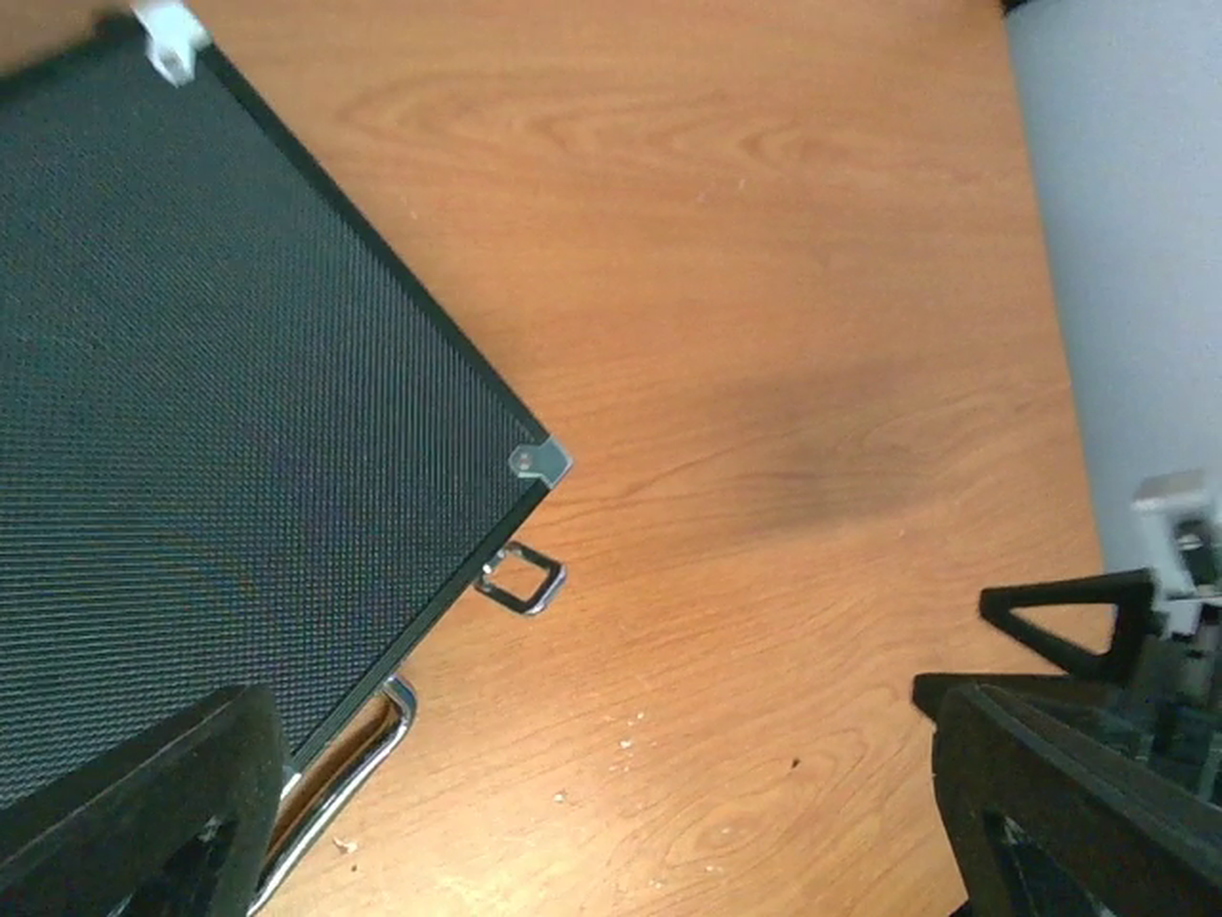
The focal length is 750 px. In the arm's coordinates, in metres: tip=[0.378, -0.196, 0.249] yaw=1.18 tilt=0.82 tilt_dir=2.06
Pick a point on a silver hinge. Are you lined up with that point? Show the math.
Silver hinge: at (180, 37)
Going straight down, the gripper lands at: (311, 646)
Error right in the image: about -0.053 m
Error up in the image: about 0.188 m
Image right, in the arm's axes = (cos(yaw), sin(yaw)) = (cos(1.18), sin(1.18)) = (0.381, 0.925)
Image up, in the arm's axes = (-sin(yaw), cos(yaw)) = (-0.925, 0.381)
Move = error right * image right + error up * image up = -0.053 * (0.381, 0.925) + 0.188 * (-0.925, 0.381) = (-0.194, 0.023) m
New position = tip + move = (0.378, -0.196) + (-0.194, 0.023) = (0.184, -0.173) m
Length of the move = sqrt((-0.194)^2 + 0.023^2) = 0.195 m
Lined up (within 0.02 m)? 0.195 >= 0.02, so no
